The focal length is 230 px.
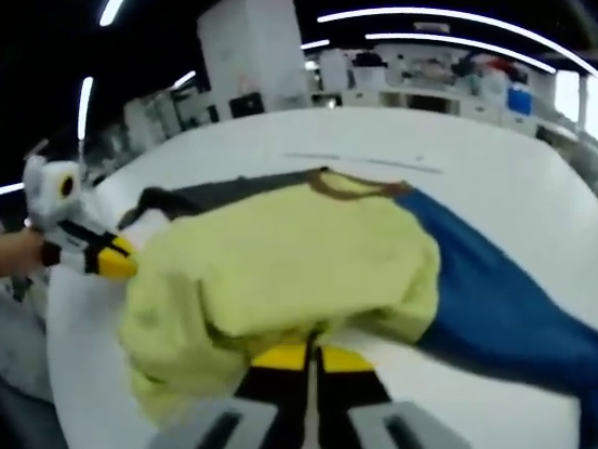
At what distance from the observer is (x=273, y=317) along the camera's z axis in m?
0.125

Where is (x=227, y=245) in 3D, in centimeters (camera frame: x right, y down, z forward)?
(-7.2, 2.0, 22.1)

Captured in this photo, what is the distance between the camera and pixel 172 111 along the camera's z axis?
4.791 metres

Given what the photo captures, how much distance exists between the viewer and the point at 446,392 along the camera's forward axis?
8.4cm

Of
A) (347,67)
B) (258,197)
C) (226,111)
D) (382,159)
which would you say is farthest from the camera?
(226,111)

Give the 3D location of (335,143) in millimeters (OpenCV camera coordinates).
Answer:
(77, -173, 459)

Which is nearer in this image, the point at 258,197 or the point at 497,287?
the point at 497,287

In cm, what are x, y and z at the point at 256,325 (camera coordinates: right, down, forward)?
(-2.5, 5.8, 12.2)

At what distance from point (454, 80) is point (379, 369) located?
5972mm

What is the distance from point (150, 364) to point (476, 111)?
2.355 m

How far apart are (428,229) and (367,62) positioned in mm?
4328

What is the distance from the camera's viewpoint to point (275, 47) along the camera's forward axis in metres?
2.264

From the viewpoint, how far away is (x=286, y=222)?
24.3 centimetres

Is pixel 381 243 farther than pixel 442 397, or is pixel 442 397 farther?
pixel 381 243

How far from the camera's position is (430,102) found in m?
2.332

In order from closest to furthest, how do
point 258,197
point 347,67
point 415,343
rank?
point 415,343
point 258,197
point 347,67

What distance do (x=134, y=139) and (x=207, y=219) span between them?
5.952 m

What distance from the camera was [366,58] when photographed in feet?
10.357

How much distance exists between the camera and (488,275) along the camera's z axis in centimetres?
13.4

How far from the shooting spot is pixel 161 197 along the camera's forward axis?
371 mm

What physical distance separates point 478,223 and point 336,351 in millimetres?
207

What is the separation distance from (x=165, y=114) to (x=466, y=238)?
6485 millimetres
